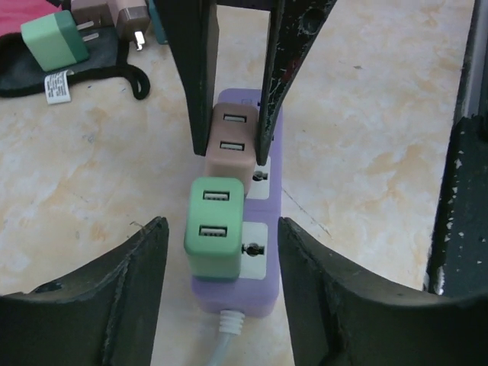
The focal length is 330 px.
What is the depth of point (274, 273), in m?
0.180
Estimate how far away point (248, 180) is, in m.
0.175
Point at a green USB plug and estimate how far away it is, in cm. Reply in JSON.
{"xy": [53, 40], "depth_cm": 29.1}
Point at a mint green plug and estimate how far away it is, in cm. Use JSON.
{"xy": [215, 211], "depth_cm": 15.0}
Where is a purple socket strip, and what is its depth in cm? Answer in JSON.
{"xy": [246, 295], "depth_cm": 17.4}
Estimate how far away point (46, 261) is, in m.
0.222
